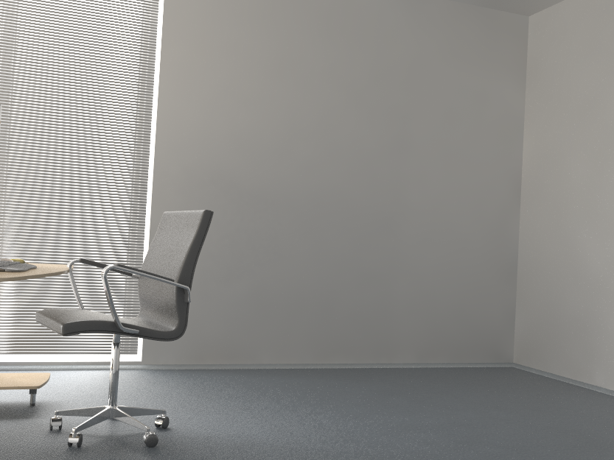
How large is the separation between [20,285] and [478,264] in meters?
3.53

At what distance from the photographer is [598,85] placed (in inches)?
193

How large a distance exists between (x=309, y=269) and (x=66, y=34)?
93.9 inches

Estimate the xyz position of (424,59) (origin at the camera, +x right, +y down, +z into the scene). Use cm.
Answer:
(95, -137, 531)

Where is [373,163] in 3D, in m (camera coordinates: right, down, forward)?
(0.52, -0.52, 5.13)

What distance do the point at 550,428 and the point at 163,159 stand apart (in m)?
2.95

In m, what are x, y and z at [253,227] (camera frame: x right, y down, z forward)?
(-0.39, -0.02, 4.77)

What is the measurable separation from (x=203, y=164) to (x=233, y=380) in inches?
60.1

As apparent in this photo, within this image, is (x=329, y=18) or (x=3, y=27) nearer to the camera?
(x=3, y=27)

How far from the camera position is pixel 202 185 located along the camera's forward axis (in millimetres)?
4637

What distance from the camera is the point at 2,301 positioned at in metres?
4.21

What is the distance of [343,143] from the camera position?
504cm

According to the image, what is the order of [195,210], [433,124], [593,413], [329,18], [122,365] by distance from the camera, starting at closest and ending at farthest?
[195,210]
[593,413]
[122,365]
[329,18]
[433,124]

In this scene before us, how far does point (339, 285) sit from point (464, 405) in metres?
1.40

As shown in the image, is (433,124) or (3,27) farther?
(433,124)

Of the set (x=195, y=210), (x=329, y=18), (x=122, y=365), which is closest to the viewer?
(x=195, y=210)

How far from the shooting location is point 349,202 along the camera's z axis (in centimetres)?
505

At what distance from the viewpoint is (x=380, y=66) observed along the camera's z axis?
516 centimetres

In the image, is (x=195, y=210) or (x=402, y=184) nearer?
(x=195, y=210)

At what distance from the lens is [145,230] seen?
182 inches

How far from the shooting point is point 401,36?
523 cm

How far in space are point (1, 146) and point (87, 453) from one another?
2.41 metres

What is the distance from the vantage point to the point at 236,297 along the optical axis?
4.72 meters
